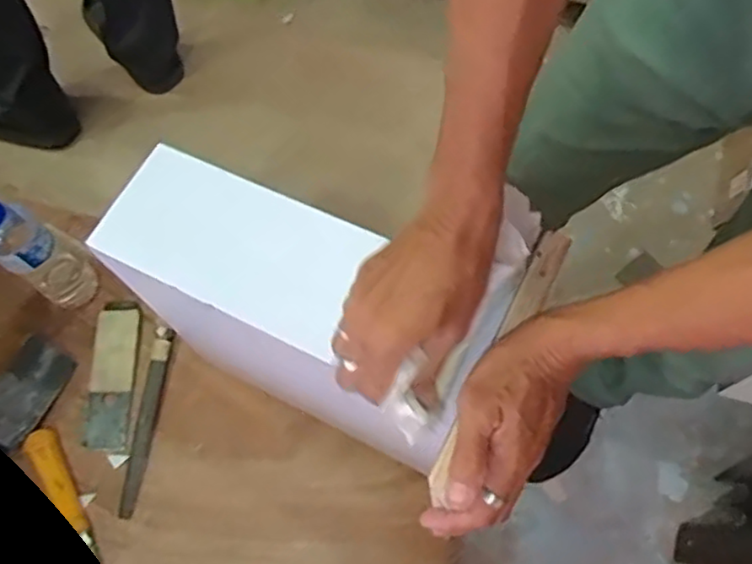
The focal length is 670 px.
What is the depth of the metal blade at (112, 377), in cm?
80.8
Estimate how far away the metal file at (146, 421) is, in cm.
77.9
